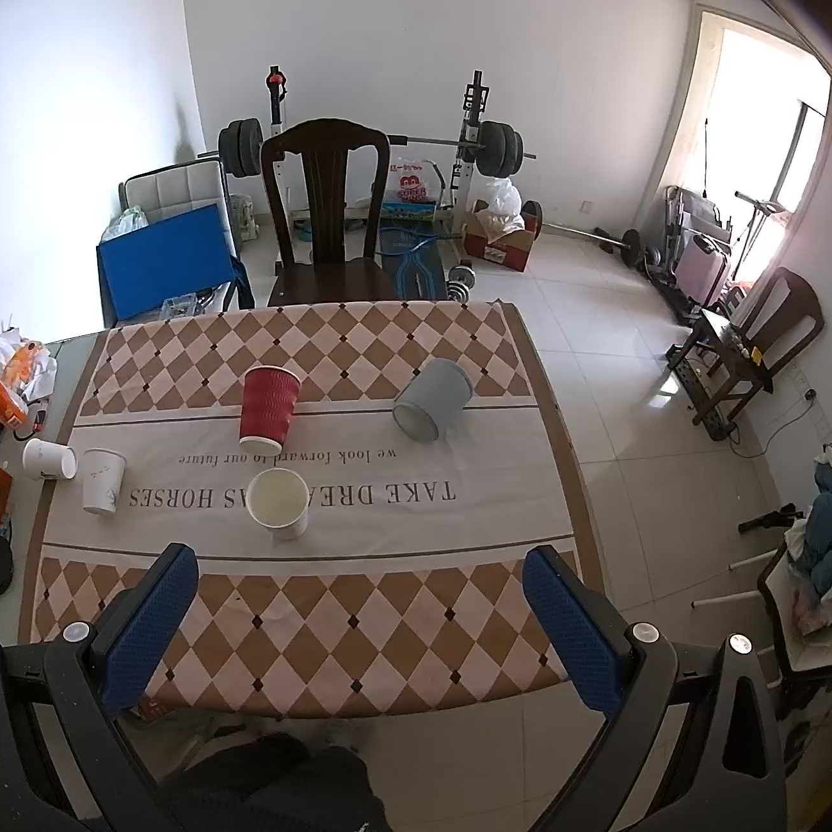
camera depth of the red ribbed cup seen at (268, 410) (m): 0.536
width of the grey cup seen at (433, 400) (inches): 3.2
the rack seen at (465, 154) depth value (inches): 64.9
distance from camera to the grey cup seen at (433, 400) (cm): 53.2
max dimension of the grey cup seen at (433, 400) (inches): 5.0
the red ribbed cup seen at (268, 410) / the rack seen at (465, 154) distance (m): 1.955
